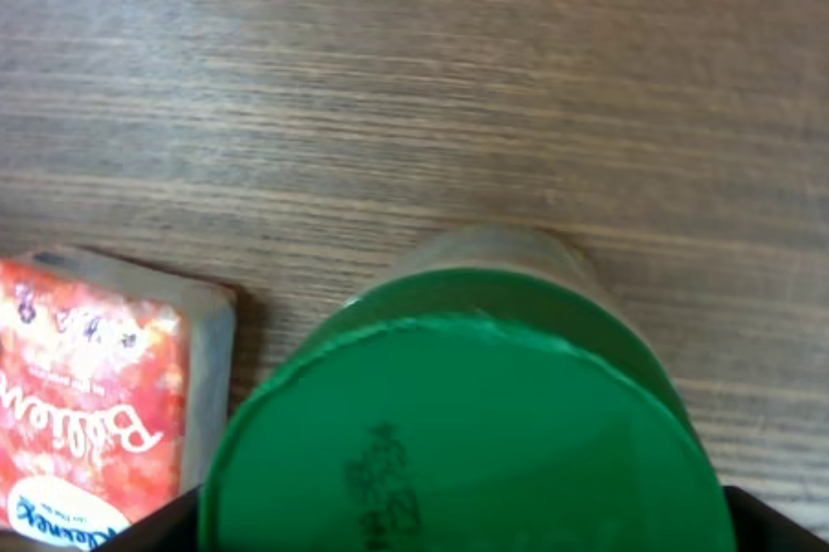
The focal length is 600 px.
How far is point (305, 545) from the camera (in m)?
0.072
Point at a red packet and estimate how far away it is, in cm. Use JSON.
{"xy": [110, 332], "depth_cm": 13.0}
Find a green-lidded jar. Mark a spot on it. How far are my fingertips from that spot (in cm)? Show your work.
Where the fingertips would meet: pixel (468, 514), depth: about 9.5 cm
Green-lidded jar: pixel (461, 483), depth: about 6.8 cm
Forward = object depth - fingertip depth = 6.8 - 9.5 = -2.7 cm
Right of the fingertips: about -0.1 cm
Down from the fingertips: about -1.3 cm
Straight-line distance = sqrt(forward^2 + right^2 + down^2) = sqrt((-2.7)^2 + (-0.1)^2 + (-1.3)^2) = 3.0 cm
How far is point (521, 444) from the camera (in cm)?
6.7
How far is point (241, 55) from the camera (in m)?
0.141
